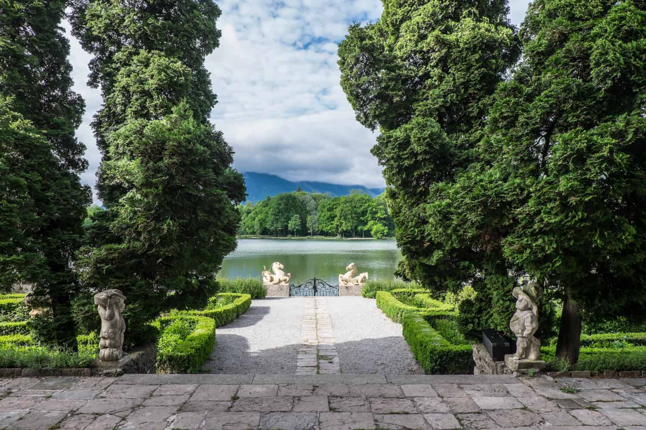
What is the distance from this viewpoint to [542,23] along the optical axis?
5.30 metres

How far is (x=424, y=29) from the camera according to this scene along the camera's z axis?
23.7ft

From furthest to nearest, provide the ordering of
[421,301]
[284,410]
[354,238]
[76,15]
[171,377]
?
[354,238]
[421,301]
[76,15]
[171,377]
[284,410]

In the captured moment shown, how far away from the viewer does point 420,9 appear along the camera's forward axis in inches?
288

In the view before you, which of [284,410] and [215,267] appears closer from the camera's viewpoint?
[284,410]

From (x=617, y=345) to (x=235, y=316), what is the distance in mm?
9420

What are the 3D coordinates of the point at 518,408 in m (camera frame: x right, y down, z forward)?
(2.16, 2.14, 3.97)

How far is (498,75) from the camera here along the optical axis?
6.51 metres

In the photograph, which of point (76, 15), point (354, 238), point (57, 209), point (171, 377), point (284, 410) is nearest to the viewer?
point (284, 410)

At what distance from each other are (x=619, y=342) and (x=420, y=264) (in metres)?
4.52

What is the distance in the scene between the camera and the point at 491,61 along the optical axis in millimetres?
6430

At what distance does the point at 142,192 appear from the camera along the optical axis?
5508 millimetres

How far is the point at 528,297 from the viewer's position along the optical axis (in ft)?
15.8

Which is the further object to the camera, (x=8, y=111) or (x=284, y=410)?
(x=8, y=111)

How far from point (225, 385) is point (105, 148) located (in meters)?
5.14

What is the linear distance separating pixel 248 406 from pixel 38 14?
7613 mm

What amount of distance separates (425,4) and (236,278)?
12936mm

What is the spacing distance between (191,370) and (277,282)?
32.1ft

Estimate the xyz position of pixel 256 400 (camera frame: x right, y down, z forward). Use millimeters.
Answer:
(-775, 2155, 4152)

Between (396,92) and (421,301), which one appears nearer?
(396,92)

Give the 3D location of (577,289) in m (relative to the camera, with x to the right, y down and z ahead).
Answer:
(3.31, 0.96, 4.66)

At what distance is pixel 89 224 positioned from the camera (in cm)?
666

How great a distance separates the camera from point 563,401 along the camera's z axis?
13.6 ft
